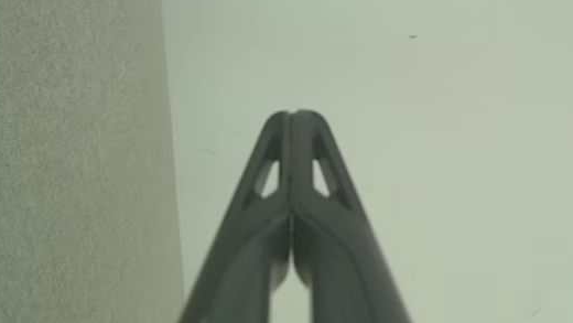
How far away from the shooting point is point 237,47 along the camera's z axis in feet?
2.021

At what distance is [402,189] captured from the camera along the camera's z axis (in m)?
0.699

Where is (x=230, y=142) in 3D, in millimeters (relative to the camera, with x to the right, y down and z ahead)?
(-72, -25, 696)

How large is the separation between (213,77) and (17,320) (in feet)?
1.512

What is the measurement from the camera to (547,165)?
0.652 meters

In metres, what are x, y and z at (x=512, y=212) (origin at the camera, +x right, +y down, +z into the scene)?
(0.283, 0.062, 0.694)

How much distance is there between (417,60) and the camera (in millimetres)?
602

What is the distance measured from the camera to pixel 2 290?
0.650 ft

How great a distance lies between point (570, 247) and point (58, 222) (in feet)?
2.191

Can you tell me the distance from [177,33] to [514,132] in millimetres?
411

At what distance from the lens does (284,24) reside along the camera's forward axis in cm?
59.3

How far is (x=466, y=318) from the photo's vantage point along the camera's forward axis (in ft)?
2.642

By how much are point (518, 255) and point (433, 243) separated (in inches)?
4.35

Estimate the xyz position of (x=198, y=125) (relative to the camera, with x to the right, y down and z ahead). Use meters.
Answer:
(-0.113, -0.047, 0.688)

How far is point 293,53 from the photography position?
613 mm

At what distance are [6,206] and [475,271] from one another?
67.2 cm

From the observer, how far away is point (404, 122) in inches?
25.54
